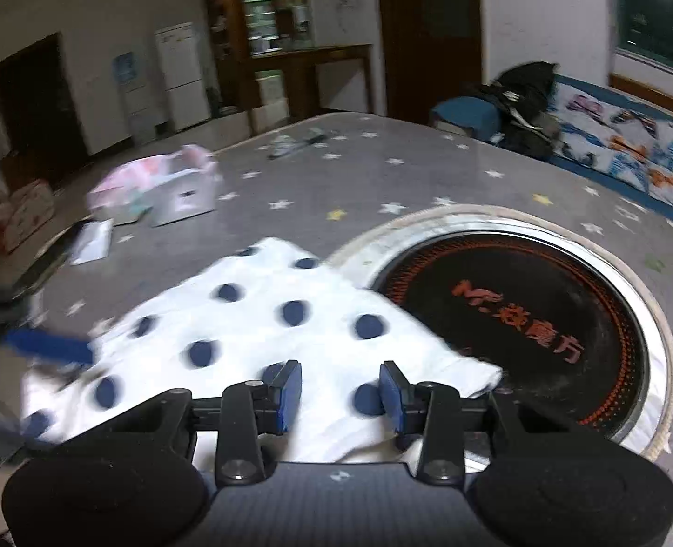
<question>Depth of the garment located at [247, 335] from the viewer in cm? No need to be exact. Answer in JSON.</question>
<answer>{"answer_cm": 20}</answer>
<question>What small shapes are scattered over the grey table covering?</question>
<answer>It is dotted with small stars, mostly white with a few yellow ones.</answer>
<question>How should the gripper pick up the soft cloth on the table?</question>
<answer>Pinch a raised fold gently and lift slowly.</answer>
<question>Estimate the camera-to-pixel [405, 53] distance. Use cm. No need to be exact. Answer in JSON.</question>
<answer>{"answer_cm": 226}</answer>
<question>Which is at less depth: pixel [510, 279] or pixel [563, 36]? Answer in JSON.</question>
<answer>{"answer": "pixel [510, 279]"}</answer>
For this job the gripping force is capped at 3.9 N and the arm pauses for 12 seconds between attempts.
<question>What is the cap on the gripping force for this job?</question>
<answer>The gripping force is capped at 3.9 N.</answer>
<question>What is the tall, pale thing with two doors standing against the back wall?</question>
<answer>It looks like a refrigerator.</answer>
